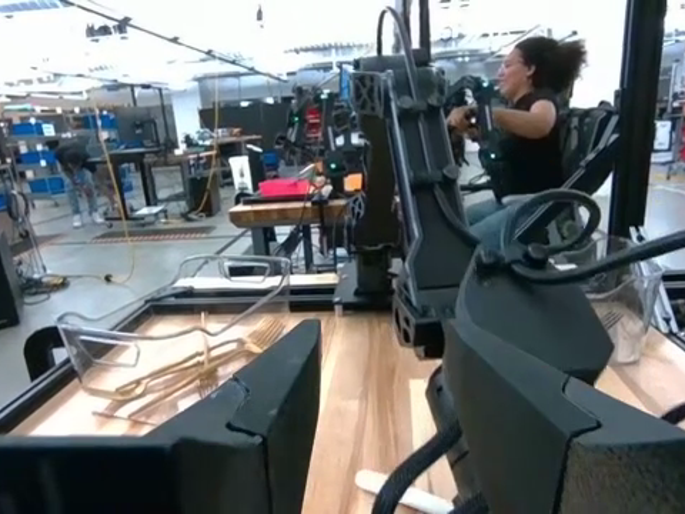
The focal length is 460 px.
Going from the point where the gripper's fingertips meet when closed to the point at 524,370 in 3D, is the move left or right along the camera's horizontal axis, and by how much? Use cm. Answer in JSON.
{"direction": "right", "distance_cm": 1.9}

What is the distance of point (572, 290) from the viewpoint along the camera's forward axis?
0.214 m

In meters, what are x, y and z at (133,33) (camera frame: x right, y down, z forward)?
(-2.130, -2.278, 4.718)

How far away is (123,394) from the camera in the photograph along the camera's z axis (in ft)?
1.662

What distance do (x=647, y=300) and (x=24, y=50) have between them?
5710 mm

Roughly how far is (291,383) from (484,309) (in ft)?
0.501

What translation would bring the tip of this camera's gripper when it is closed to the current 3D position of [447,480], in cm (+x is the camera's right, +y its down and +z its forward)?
(7.3, 15.9, 25.7)

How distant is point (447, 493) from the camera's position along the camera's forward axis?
0.354 metres

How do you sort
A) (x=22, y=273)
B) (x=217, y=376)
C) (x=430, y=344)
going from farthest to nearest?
(x=22, y=273) > (x=217, y=376) > (x=430, y=344)

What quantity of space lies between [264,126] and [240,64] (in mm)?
648

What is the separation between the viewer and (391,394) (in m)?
0.491

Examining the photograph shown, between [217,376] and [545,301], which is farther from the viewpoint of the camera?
[217,376]

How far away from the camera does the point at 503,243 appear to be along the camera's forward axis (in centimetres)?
24.1

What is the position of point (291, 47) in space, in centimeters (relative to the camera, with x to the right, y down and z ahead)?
(-50.6, -209.7, 464.7)

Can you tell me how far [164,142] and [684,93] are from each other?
560.3cm

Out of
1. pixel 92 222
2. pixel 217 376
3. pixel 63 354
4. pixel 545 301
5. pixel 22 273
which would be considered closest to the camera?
pixel 545 301

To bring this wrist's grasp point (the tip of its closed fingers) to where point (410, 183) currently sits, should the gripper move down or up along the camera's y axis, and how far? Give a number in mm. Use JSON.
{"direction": "up", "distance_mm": 73}

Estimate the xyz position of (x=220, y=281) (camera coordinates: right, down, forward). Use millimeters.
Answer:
(-220, 45, 839)

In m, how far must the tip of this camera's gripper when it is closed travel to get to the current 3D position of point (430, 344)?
0.179

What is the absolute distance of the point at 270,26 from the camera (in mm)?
4589

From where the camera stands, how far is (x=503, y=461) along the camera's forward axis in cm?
7.7

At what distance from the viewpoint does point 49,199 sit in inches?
215.15

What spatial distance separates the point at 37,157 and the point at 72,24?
4.726 feet

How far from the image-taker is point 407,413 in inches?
18.00

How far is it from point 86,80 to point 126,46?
559mm

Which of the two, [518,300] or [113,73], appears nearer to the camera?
[518,300]
